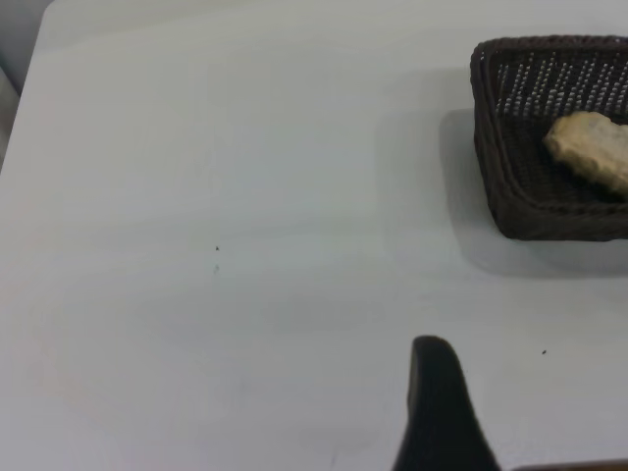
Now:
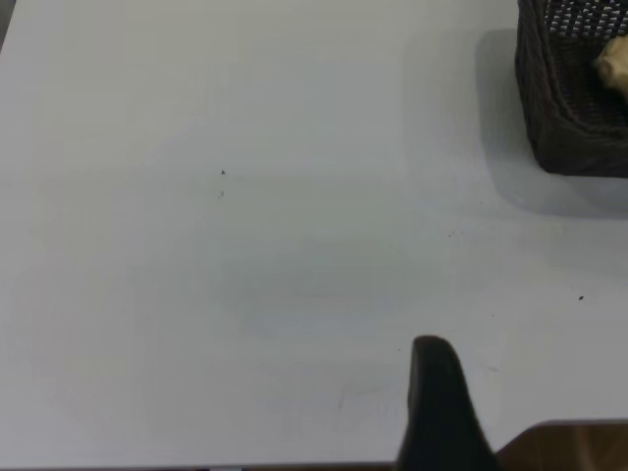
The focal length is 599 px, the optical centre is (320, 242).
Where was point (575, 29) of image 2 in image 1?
[526, 109]
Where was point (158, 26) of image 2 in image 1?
[153, 116]
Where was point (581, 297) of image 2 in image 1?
[544, 351]
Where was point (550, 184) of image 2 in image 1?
[511, 249]
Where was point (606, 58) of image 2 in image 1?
[554, 136]
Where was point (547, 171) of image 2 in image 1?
[507, 237]
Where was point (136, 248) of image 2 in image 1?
[140, 323]
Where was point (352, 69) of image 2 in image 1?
[330, 149]
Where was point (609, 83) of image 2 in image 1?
[558, 158]
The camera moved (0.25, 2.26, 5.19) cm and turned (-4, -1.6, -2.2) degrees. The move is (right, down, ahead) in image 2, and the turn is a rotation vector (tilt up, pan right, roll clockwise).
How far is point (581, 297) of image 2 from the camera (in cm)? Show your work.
Same point in image 1: (544, 351)
Lens distortion: small
Without the rotation = (544, 351) rotated by (4, 1.6, 2.2) degrees = (557, 318)
Shift in x = 557 − 581 = -24 px
Pixels from centre = 557 − 320 = 237 px
Depth = (focal length × move right − pixels from centre × move ahead) ÷ shift = (599 × 0.25 − 237 × 5.19) ÷ (-24) = (149.75 − 1230.03) ÷ (-24) = -1080.28 ÷ (-24) = 45.0 cm
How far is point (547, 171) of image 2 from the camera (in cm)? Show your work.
Same point in image 1: (507, 237)
Lens distortion: small
Without the rotation = (507, 237) rotated by (4, 1.6, 2.2) degrees = (527, 202)
Shift in y = 202 − 171 = 31 px
Pixels from centre = 202 − 242 = -40 px
Depth = (focal length × move down − pixels from centre × move ahead) ÷ shift = (599 × 2.26 − (-40) × 5.19) ÷ 31 = (1353.74 − (-207.6)) ÷ 31 = 1561.34 ÷ 31 = 50.4 cm
